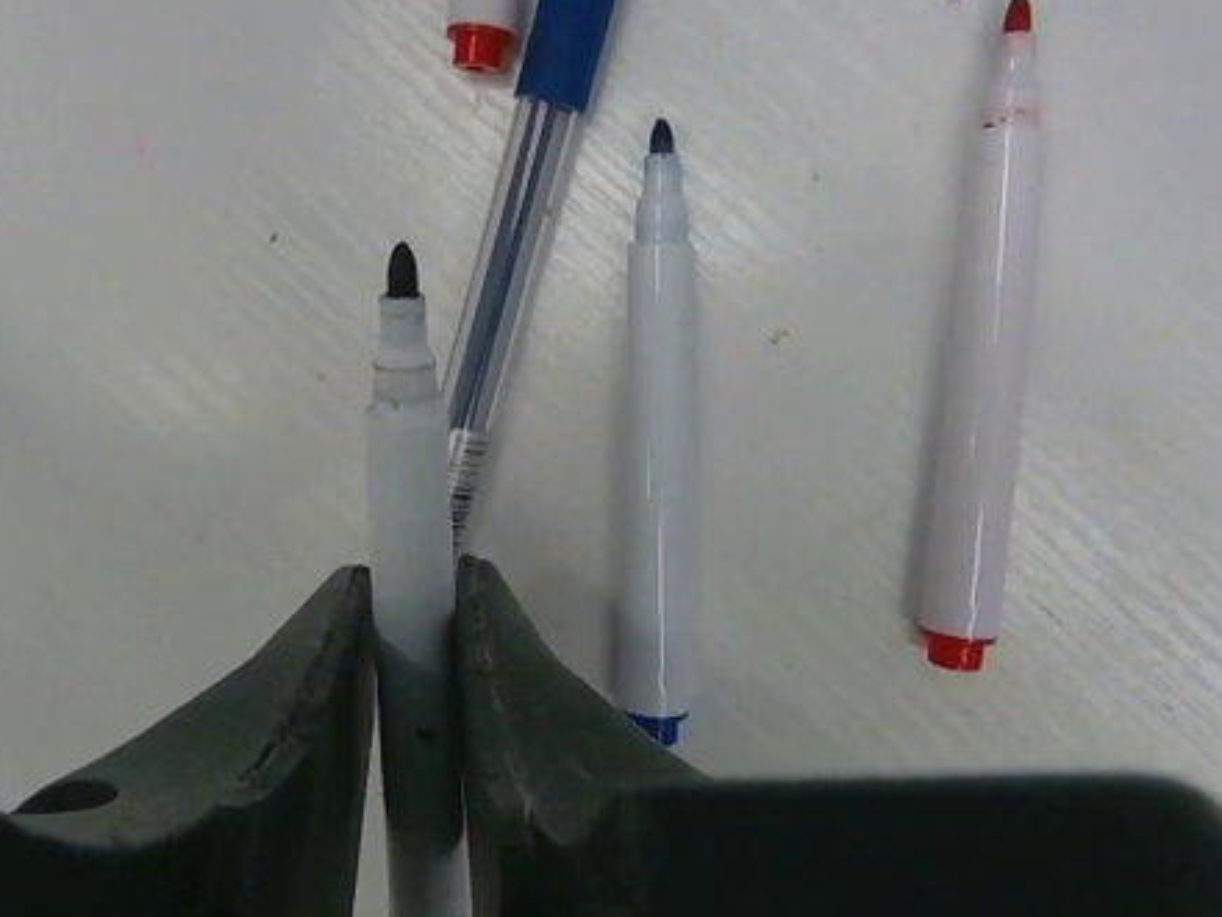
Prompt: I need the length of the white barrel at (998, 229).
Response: 8 cm

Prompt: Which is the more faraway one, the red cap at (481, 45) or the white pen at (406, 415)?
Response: The red cap

